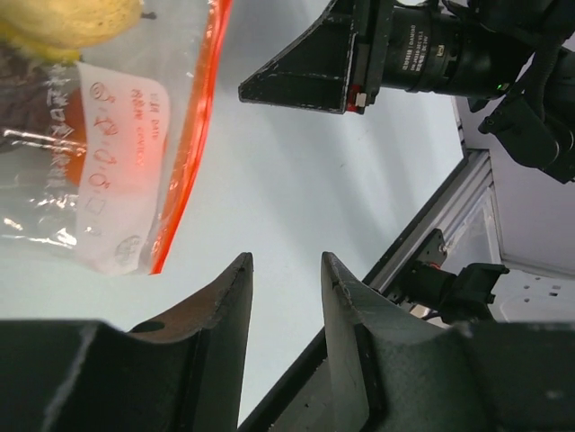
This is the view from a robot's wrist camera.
[INFO] side offset from the gripper to the bag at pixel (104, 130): Left 121 millimetres.
[INFO] forward distance from the fingertips along the gripper's axis to the bag: 111 millimetres.
